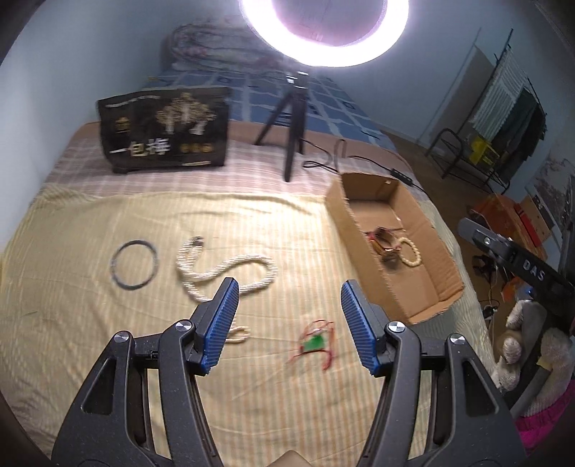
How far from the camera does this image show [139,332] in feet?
0.616

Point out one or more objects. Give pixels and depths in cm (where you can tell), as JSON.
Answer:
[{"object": "black printed bag", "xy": [165, 133], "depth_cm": 30.1}, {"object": "black tripod", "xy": [291, 139], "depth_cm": 38.1}, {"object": "dark ring bangle", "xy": [133, 263]}, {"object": "long pearl necklace", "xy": [222, 268]}]

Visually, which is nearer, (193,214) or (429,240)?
(193,214)

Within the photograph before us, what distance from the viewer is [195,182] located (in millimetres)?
346

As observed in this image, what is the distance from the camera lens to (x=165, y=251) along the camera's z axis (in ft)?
0.849

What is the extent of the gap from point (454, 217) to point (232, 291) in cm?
160.2

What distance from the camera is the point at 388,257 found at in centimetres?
33.1

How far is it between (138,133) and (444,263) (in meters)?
0.564

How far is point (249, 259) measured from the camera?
0.283m

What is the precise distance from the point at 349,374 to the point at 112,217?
0.391 metres

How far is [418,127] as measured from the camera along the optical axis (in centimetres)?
174.1

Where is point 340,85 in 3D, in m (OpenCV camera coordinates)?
(0.402, -1.082, 1.417)

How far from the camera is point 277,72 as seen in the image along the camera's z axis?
898 mm

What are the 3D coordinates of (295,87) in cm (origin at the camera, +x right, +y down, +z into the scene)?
(1.2, -23.6, 32.4)

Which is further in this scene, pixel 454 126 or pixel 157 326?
pixel 454 126

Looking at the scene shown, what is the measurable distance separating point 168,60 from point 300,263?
109.5 cm

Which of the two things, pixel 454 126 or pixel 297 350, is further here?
pixel 454 126

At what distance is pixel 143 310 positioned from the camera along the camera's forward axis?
0.205 m
